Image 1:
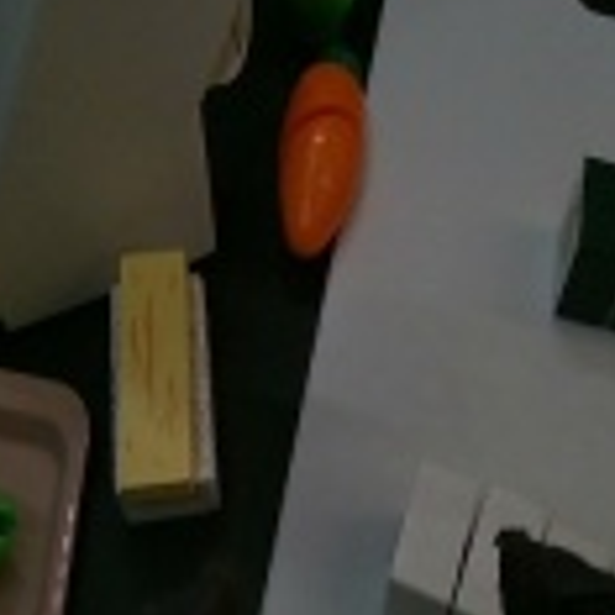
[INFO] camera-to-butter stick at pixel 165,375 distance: 32 cm
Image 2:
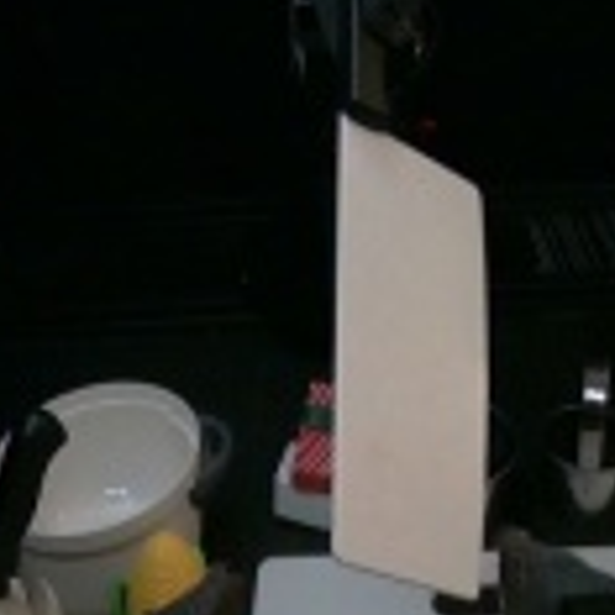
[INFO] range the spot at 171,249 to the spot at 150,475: 31 cm
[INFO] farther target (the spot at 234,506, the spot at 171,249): the spot at 171,249
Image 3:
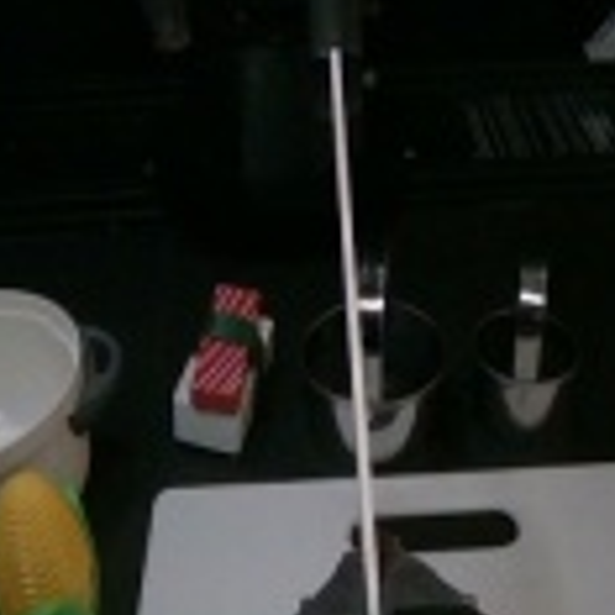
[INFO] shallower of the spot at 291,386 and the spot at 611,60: the spot at 291,386
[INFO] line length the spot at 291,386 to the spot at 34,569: 19 cm
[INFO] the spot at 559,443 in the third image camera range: 44 cm
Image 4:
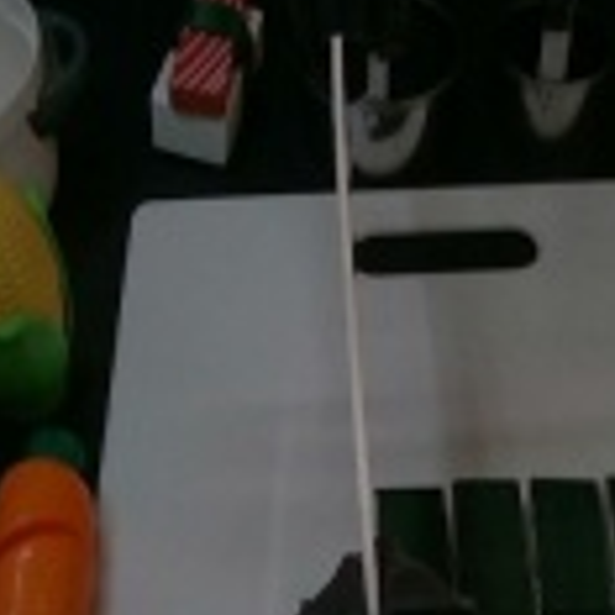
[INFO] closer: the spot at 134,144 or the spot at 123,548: the spot at 123,548
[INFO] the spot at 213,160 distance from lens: 41 cm
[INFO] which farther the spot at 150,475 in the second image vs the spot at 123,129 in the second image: the spot at 123,129 in the second image
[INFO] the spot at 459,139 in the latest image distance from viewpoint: 42 cm
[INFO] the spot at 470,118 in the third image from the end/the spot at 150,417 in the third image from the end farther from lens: the spot at 470,118 in the third image from the end
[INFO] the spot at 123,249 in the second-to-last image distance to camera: 59 cm
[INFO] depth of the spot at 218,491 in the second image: 53 cm
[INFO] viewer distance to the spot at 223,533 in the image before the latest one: 41 cm
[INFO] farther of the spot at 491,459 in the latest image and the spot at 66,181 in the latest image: the spot at 66,181 in the latest image
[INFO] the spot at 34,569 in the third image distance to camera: 33 cm
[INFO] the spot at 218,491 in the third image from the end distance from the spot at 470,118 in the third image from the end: 43 cm
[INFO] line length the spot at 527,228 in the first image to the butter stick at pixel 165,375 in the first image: 17 cm
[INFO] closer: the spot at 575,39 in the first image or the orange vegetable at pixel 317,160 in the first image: the orange vegetable at pixel 317,160 in the first image
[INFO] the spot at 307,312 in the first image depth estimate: 36 cm
